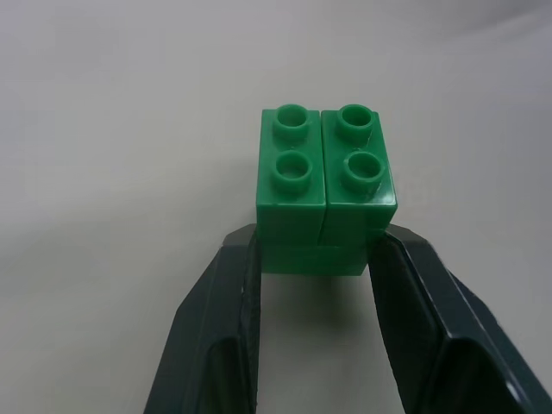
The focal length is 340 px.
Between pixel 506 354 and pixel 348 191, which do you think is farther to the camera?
pixel 348 191

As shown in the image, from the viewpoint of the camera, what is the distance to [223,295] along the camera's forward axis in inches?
2.53

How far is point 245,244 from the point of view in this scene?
3.14 inches

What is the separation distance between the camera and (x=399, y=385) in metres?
0.070

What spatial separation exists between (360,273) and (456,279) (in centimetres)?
3.2

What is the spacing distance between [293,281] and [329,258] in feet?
0.040

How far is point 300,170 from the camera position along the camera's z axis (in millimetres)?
82

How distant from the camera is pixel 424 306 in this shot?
0.204ft

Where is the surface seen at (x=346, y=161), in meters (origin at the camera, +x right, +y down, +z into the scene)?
(0.016, -0.011, 0.079)

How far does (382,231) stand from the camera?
0.084 m

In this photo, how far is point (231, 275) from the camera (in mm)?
69

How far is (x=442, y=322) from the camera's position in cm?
5.9

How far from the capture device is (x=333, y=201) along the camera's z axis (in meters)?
0.077

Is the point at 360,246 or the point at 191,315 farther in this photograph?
the point at 360,246

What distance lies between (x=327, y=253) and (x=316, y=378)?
0.031 meters

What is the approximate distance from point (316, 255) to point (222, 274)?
34 millimetres

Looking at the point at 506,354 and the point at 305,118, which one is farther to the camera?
the point at 305,118

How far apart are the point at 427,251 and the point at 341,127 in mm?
36

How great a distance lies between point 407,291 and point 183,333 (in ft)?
0.145

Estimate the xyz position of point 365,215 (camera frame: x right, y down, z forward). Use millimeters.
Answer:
(21, 2, 79)

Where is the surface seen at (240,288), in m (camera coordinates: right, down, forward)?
(-0.007, 0.015, 0.065)
